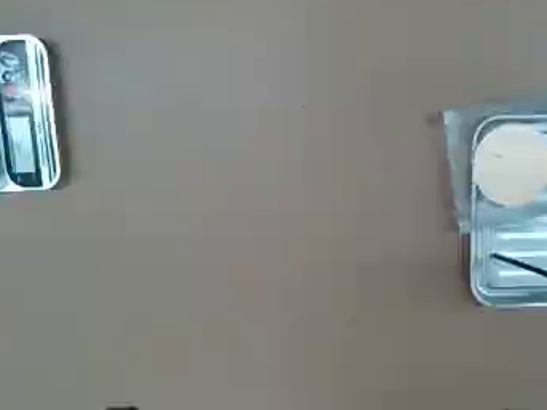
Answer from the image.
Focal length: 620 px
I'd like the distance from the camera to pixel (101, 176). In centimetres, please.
Its depth is about 65.4cm.
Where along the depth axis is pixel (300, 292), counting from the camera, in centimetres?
Approximately 65.0cm.
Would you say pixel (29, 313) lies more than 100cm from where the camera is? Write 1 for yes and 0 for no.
0
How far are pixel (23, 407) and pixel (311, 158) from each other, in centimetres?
Roughly 41.0cm.
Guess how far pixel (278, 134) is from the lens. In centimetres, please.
63.0cm or so.
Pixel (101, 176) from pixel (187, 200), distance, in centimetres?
That's roughly 8.9cm.
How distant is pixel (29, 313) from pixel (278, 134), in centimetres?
Roughly 32.1cm.
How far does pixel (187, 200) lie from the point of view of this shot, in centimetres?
64.8cm from the camera.
